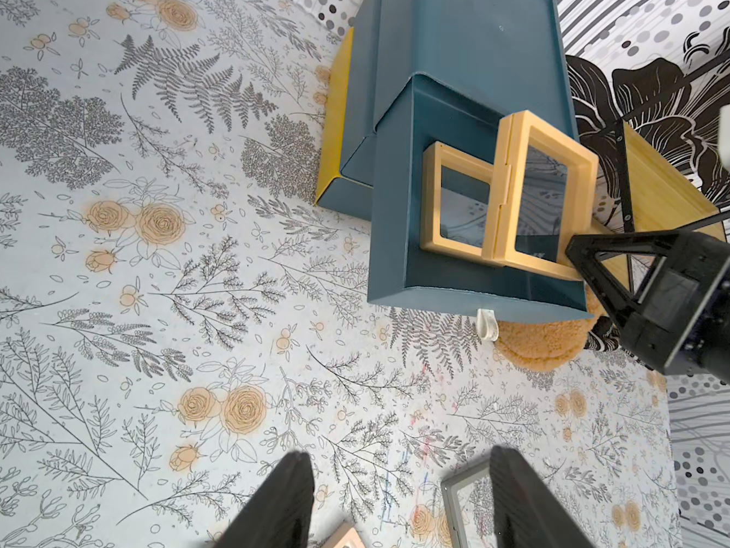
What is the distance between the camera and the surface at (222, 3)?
449 millimetres
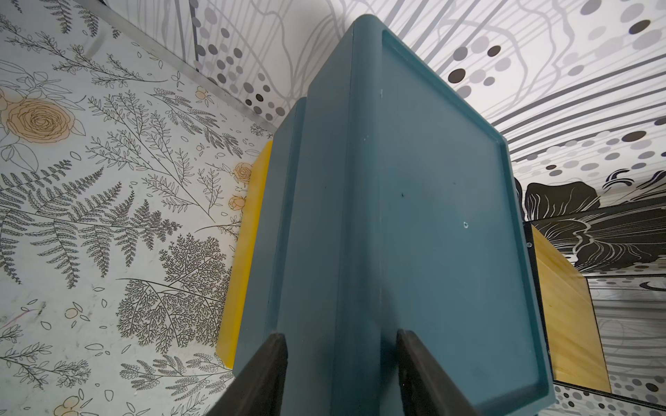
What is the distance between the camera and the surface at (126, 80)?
248 millimetres
